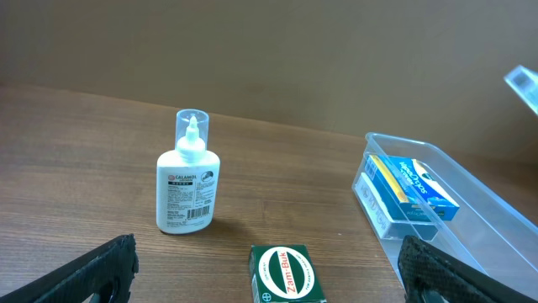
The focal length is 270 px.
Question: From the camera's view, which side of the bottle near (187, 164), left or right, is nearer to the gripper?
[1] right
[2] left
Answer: 1

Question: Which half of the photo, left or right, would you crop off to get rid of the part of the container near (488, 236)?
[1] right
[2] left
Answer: 1

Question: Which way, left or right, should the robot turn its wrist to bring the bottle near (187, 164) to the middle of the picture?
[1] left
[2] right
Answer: 1

